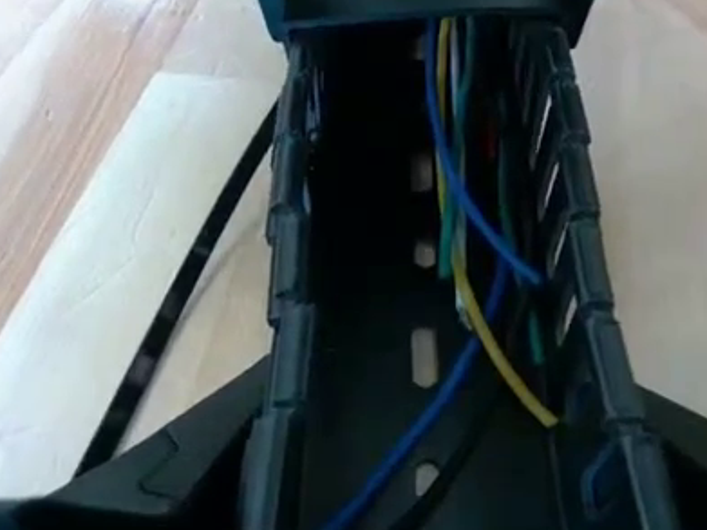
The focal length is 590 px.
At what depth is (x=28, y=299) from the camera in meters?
0.141

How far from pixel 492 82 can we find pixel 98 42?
0.132 m

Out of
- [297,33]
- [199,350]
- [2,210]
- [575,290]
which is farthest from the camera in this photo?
[2,210]

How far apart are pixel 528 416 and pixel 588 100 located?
0.336 ft

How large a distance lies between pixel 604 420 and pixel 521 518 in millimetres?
33

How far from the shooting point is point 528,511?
101mm

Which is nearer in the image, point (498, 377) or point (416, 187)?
point (498, 377)

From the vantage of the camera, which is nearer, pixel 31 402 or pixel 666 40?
pixel 31 402

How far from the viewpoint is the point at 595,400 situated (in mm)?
86

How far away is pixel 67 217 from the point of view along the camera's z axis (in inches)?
6.07

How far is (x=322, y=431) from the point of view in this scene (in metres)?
0.112

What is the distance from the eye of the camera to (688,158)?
0.503 ft

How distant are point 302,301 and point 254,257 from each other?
64 millimetres

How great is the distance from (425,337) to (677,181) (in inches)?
3.27

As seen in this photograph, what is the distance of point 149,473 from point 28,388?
0.271ft

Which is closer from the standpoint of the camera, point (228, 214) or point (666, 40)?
point (228, 214)

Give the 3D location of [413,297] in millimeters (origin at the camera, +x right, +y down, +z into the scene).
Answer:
(13, 7, 127)

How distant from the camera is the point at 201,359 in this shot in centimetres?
13.0

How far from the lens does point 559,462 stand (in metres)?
0.101

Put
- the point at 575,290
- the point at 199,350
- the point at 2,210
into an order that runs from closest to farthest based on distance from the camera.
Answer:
the point at 575,290 → the point at 199,350 → the point at 2,210

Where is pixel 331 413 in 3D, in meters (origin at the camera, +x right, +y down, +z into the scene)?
(-0.004, 0.029, 0.114)

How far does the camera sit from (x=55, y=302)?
0.140 m

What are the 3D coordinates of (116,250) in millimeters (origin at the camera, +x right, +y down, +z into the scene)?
(-59, -4, 148)
